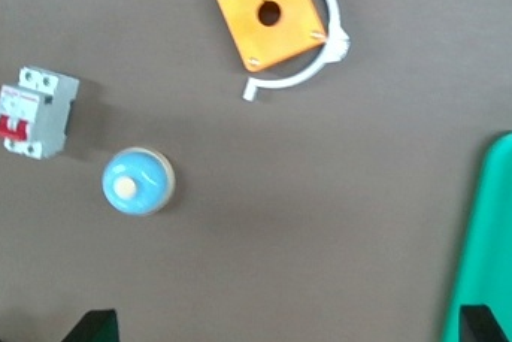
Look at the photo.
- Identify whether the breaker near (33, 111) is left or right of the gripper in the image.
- For the breaker near (33, 111), it's left.
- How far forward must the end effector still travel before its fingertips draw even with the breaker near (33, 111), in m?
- 0.35 meters along the approach axis.
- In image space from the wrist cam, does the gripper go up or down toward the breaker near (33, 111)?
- Go up to aim at the breaker near (33, 111).
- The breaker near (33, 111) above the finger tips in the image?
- Yes.
